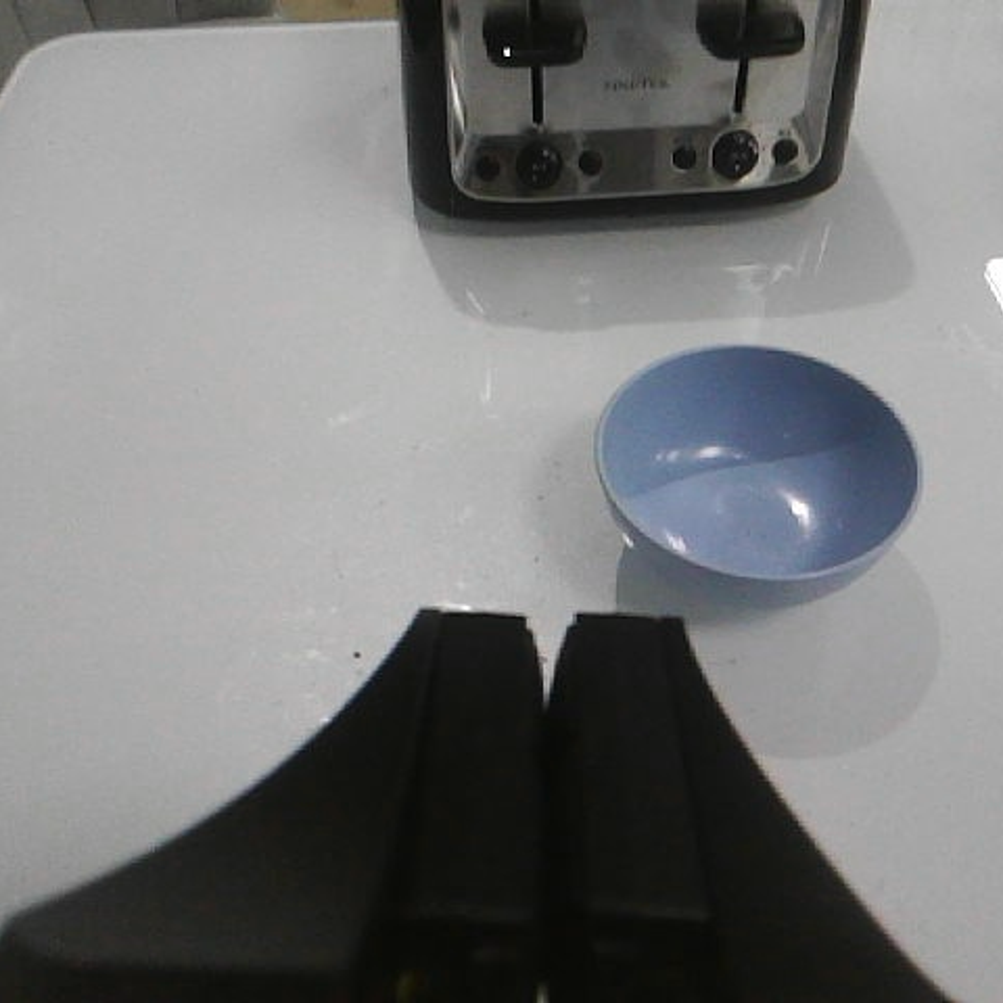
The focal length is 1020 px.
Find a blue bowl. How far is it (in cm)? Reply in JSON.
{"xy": [751, 464], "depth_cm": 48.7}
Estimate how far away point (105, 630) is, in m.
0.437
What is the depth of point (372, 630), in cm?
43.5
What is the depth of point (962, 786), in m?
0.386
